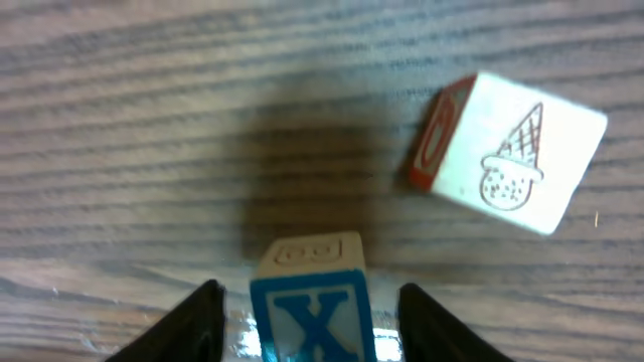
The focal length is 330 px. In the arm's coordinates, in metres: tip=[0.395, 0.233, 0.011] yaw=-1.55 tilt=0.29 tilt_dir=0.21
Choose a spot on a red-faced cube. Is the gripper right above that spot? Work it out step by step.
Red-faced cube: pixel (510, 137)
Where the gripper would land: (318, 299)
Error right in the image ~ 0.043 m
Error up in the image ~ 0.047 m
Image right, in the arm's axes = (cos(yaw), sin(yaw)) = (cos(-1.55), sin(-1.55)) = (0.021, -1.000)
Image up, in the arm's axes = (-sin(yaw), cos(yaw)) = (1.000, 0.021)
Move = error right * image right + error up * image up = 0.043 * (0.021, -1.000) + 0.047 * (1.000, 0.021) = (0.048, -0.042) m
Target = tip + move = (0.395, 0.233) + (0.048, -0.042) = (0.443, 0.191) m
Distance to move = sqrt(0.048**2 + (-0.042)**2) = 0.064 m
Lined up (within 0.02 m)? 0.064 >= 0.02, so no
